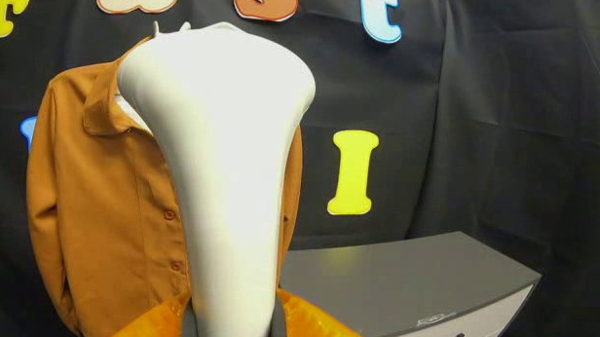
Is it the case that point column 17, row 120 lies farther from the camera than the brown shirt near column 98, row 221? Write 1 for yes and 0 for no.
1

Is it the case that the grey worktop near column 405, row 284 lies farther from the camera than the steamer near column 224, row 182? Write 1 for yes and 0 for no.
1

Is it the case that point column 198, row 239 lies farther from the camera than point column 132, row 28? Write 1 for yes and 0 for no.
0

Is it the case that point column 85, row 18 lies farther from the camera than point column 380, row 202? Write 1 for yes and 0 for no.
0

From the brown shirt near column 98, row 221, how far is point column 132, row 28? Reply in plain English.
Measured point to point, the brown shirt near column 98, row 221 and point column 132, row 28 are 635 millimetres apart.

